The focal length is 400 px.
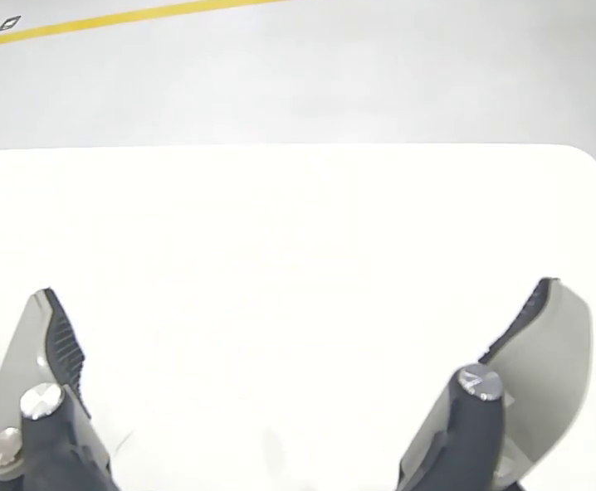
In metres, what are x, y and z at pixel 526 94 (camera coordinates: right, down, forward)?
(0.689, -0.459, 1.207)

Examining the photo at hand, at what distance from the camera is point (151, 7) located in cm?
186.1

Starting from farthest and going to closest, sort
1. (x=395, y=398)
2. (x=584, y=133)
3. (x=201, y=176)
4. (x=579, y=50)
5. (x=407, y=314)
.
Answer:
(x=579, y=50) → (x=584, y=133) → (x=201, y=176) → (x=407, y=314) → (x=395, y=398)

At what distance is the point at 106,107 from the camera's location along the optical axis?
1.516 meters

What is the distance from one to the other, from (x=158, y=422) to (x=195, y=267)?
0.441 ft

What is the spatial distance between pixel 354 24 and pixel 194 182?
4.700 feet

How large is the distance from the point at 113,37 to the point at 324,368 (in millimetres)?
2041

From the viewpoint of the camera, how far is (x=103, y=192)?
0.426m

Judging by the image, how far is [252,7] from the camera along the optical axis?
68.60 inches

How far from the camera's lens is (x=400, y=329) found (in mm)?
296

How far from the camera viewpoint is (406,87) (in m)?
1.311

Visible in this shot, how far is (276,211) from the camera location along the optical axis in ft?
1.217

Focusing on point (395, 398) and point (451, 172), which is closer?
point (395, 398)

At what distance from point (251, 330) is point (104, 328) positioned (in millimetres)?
139

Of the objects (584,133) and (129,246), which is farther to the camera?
(584,133)

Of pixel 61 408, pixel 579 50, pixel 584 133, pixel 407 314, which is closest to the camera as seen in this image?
pixel 61 408

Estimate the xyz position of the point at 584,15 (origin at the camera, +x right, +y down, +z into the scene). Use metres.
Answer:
(0.996, -0.802, 1.357)

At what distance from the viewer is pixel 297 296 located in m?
0.324

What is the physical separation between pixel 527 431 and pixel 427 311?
22.2 cm

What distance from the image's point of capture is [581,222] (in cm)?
31.2

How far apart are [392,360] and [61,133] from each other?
1.632 m

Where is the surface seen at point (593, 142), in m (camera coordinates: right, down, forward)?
(0.804, -0.283, 1.075)

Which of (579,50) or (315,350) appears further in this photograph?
(579,50)
